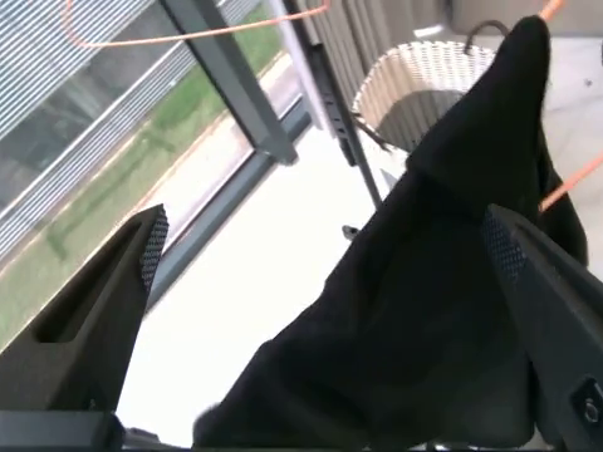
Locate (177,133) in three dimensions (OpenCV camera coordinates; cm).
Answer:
(-43.7, -32.6, 143.8)

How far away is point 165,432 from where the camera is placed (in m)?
1.228

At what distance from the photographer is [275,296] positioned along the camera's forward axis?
1.369m

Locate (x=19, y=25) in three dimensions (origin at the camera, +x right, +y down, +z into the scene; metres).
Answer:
(-0.710, -0.505, 1.002)

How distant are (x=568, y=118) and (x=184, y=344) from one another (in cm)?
149.4

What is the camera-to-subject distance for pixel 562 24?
159.2 centimetres

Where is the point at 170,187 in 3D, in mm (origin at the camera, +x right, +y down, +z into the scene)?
(-480, -140, 1489)

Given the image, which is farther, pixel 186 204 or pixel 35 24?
pixel 186 204

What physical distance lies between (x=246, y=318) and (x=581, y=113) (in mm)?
1295

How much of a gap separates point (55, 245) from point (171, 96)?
2.001 feet

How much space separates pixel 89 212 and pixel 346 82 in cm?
102.9

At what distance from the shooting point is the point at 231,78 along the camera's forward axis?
4.554 feet

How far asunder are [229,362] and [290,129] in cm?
96.5

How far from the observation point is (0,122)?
103.7 cm

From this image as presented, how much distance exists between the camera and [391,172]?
1.067 metres

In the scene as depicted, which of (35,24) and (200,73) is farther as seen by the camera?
(200,73)

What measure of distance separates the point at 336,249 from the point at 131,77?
0.852 meters

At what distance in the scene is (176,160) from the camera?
57.81 inches

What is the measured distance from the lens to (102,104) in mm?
1214

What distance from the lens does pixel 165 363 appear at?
1.367 meters
